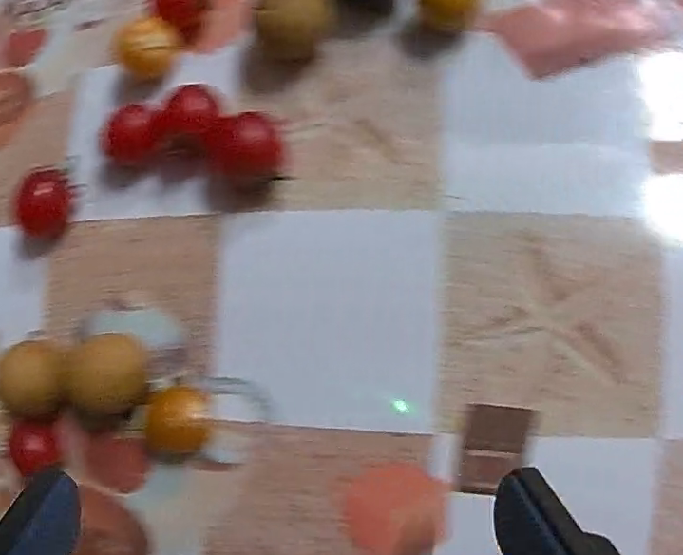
### The surface at column 325, row 410 vs the surface at column 242, row 96, which is nearer the lens? Answer in JSON.
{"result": "surface at column 325, row 410"}

### From the camera's viewpoint, is the surface at column 140, row 209 closer in than the surface at column 334, row 516? Answer in JSON.
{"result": false}

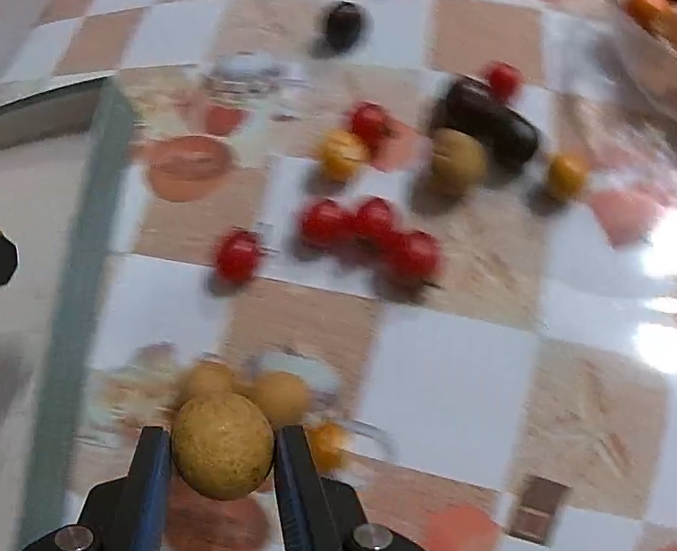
### The surface at column 41, row 494 vs the surface at column 393, row 49, which is nearer the lens? Answer in JSON.
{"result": "surface at column 41, row 494"}

### From the camera's viewpoint, is the surface at column 333, row 326 closer in than the surface at column 227, row 164? Answer in JSON.
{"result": true}

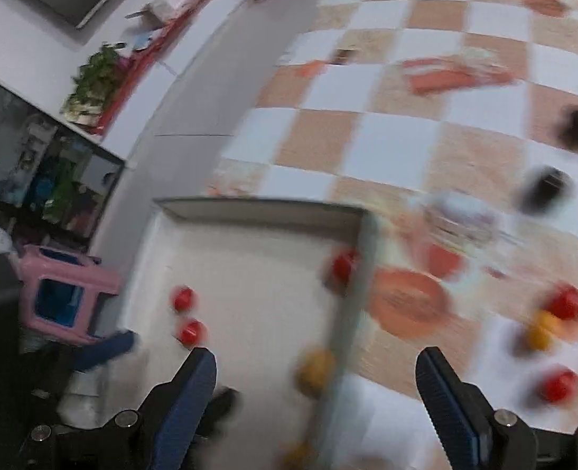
### The surface at column 197, row 98 vs the surface at column 375, row 195, which is nearer the lens? Answer in JSON.
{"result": "surface at column 375, row 195"}

### From the camera's viewpoint, is the surface at column 375, row 408 closer in than the surface at column 425, row 47? Answer in JSON.
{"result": true}

